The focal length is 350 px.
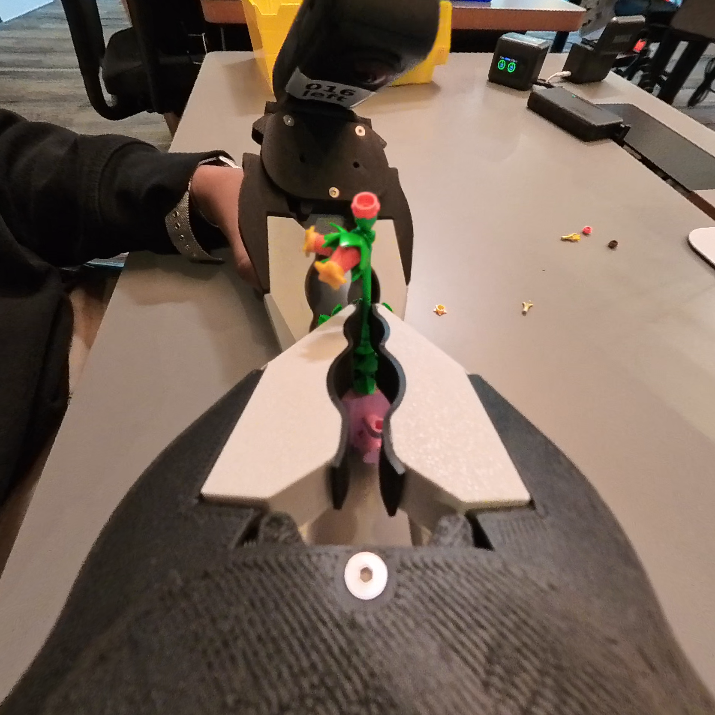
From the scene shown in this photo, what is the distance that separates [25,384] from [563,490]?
0.28m

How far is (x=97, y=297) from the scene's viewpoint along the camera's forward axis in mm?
313

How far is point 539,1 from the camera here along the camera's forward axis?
0.68m

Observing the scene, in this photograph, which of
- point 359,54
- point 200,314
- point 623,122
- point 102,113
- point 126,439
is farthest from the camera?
point 102,113

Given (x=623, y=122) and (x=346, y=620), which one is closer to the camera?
(x=346, y=620)

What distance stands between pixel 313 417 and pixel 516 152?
0.49 m

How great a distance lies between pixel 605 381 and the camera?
23.4 centimetres

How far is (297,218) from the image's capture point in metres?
0.19

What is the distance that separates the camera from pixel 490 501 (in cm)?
6.5

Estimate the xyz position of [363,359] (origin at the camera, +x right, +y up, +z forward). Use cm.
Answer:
(0.3, 0.0, 14.5)

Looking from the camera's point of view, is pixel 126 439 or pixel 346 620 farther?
pixel 126 439

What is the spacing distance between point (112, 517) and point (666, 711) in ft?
0.27

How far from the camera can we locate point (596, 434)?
0.699ft

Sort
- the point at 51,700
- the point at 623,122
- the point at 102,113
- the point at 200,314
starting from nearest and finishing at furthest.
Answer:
the point at 51,700 → the point at 200,314 → the point at 623,122 → the point at 102,113

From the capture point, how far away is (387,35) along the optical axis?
11.2cm

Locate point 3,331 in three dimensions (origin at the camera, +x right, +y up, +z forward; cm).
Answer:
(-21.3, 1.7, 21.5)

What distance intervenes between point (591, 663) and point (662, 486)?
0.703 ft

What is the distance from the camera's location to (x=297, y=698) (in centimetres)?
4.2

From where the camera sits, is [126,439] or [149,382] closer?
[126,439]

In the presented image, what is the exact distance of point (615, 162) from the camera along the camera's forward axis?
0.41 m

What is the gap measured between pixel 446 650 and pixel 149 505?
54 mm

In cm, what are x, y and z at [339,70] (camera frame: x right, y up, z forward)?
(-0.7, 11.9, 13.6)

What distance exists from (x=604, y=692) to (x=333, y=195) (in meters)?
0.19
